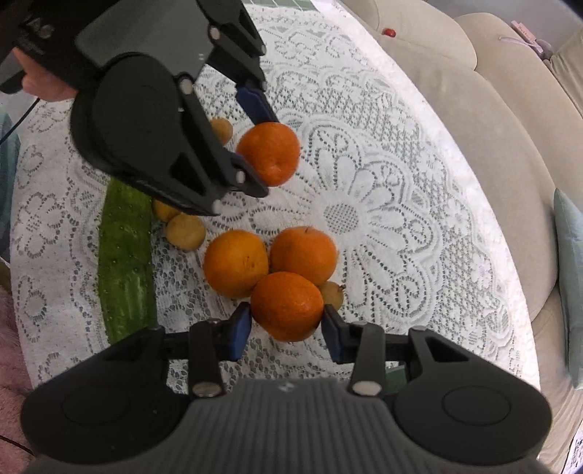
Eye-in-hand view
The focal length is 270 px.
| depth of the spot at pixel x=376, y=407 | 2 in |
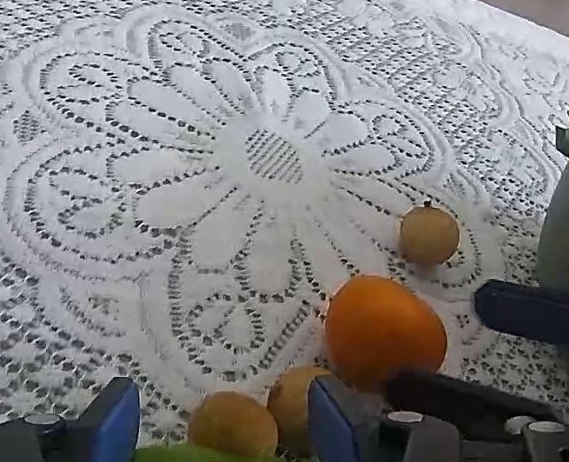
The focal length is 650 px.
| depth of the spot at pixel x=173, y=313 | 9 in |
